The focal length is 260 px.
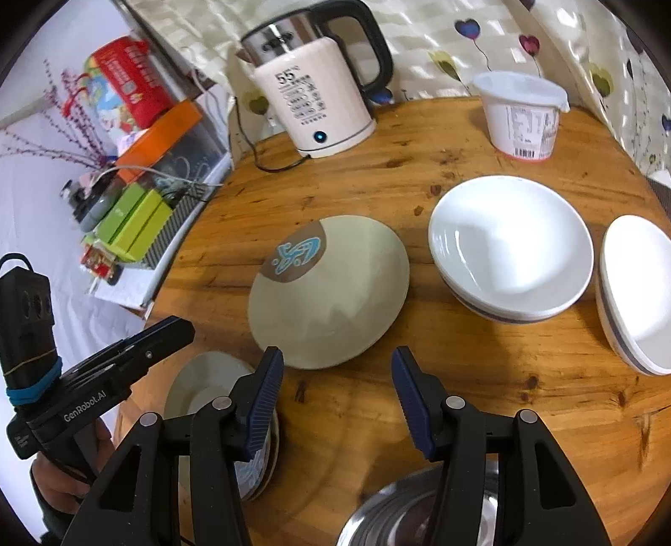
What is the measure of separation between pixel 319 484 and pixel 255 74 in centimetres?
47.8

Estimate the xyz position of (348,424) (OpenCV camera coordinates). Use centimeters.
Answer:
(0.9, 10.7, 16.2)

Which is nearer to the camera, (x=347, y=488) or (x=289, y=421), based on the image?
(x=347, y=488)

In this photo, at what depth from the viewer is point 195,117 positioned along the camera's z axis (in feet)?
1.666

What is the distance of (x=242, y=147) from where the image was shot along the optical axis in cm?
52.9

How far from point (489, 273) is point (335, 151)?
0.988ft

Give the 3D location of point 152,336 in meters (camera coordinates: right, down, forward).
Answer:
(-0.118, 0.040, 0.134)

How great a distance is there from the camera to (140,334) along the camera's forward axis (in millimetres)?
158

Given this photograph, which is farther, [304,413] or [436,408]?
[304,413]

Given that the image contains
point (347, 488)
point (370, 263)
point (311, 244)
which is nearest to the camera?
point (347, 488)

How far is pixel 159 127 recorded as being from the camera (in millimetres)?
421

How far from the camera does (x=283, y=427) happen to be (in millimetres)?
177

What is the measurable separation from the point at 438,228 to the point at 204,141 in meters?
0.682

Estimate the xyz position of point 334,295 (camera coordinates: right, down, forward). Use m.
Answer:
(-0.001, 0.019, 0.220)

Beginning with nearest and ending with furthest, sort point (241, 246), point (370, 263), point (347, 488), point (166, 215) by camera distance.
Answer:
1. point (347, 488)
2. point (370, 263)
3. point (241, 246)
4. point (166, 215)

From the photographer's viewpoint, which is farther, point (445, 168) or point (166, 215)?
point (166, 215)

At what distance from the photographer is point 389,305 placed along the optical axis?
183mm

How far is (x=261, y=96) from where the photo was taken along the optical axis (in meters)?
0.491

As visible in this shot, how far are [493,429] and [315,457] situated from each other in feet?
0.467

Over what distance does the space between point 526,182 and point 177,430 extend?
23.6 cm

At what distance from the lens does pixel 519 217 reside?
5.83 inches

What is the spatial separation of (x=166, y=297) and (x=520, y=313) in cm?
44.5

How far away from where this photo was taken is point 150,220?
1.486 ft
